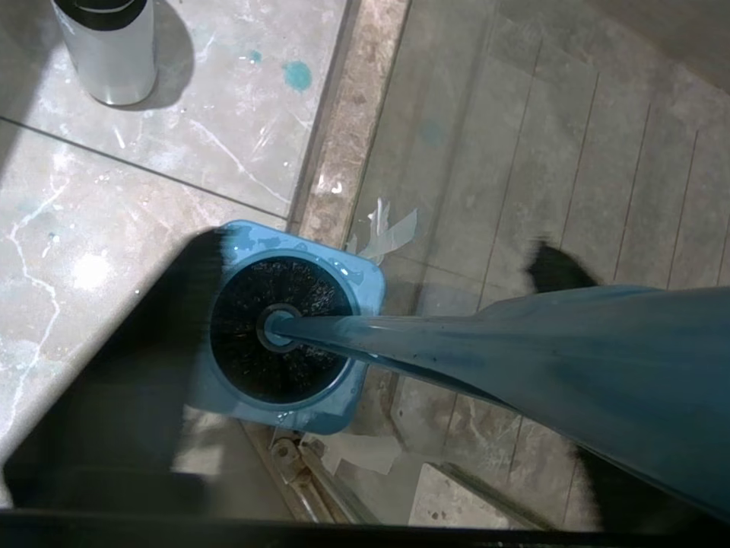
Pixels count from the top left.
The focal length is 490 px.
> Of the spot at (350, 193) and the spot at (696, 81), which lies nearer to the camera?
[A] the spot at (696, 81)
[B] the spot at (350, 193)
[B]
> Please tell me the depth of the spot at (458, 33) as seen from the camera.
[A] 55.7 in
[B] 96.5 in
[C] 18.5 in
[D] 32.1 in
[C]
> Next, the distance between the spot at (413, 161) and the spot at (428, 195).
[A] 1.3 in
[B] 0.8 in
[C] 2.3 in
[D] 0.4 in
[A]
